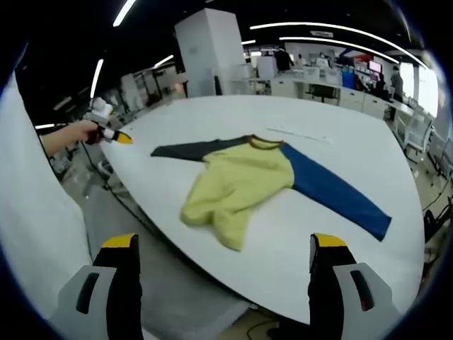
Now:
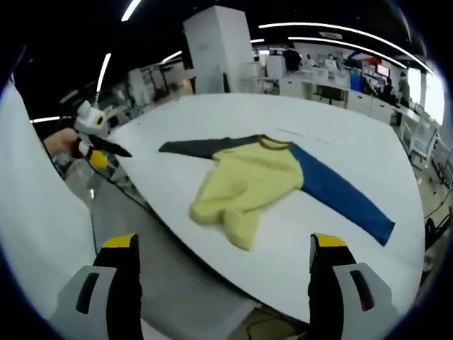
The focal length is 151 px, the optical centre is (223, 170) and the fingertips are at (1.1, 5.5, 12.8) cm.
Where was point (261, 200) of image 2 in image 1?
[251, 200]
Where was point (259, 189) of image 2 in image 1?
[249, 189]
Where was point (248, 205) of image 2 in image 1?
[237, 205]
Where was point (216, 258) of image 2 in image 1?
[207, 259]
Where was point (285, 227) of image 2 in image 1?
[276, 226]
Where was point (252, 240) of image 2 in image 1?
[242, 240]
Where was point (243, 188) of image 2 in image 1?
[232, 189]
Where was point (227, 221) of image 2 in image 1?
[217, 222]
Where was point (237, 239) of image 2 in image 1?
[227, 240]
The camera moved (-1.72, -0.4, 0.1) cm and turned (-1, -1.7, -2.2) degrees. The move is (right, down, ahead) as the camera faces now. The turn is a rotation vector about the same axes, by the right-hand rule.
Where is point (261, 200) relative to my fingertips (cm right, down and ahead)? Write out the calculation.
Match in image 1: (251, 200)
Lens distortion: small
With the camera's turn undone = (251, 200) rotated by (1, 1.7, 2.2) degrees = (254, 199)
Parallax in x = 254 - 261 = -7 px, too small to triangulate
Estimated depth ≈ 32.9 cm
Right of the camera ≈ 8.6 cm
Down from the camera ≈ 6.7 cm
From the fingertips = (right, down, depth) - fingertips = (8.6, 6.7, 32.9) - (1.1, 5.5, 12.8) = (7.5, 1.2, 20.1) cm
Between the fingers? no
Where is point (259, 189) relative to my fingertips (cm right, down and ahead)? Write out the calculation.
Match in image 1: (249, 189)
Lens distortion: small
With the camera's turn undone = (249, 189) rotated by (1, 1.7, 2.2) degrees = (253, 187)
Parallax in x = 253 - 259 = -6 px, too small to triangulate
Estimated depth ≈ 35.0 cm
Right of the camera ≈ 8.5 cm
Down from the camera ≈ 4.5 cm
From the fingertips = (right, down, depth) - fingertips = (8.5, 4.5, 35.0) - (1.1, 5.5, 12.8) = (7.4, -1.0, 22.2) cm
Between the fingers? no
